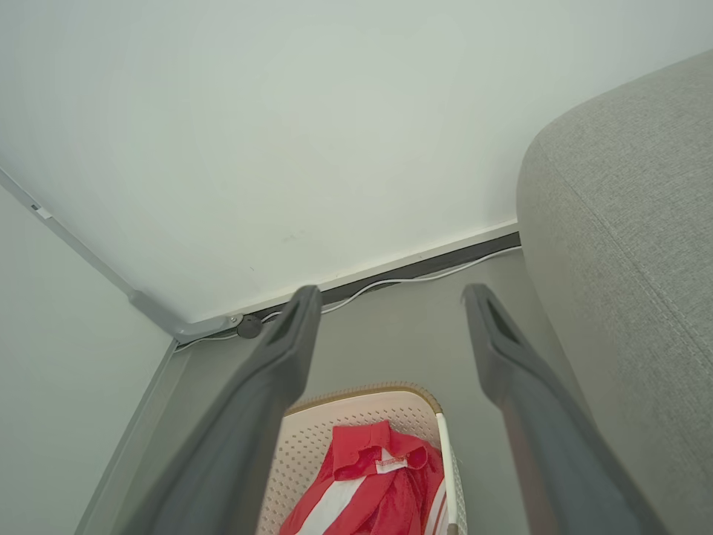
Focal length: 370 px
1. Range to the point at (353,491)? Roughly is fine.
Roughly 43 cm
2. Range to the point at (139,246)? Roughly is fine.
Roughly 76 cm
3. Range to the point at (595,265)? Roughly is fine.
Roughly 27 cm
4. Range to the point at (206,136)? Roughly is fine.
Roughly 60 cm
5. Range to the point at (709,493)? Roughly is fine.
Roughly 17 cm
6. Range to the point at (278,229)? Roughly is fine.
Roughly 71 cm
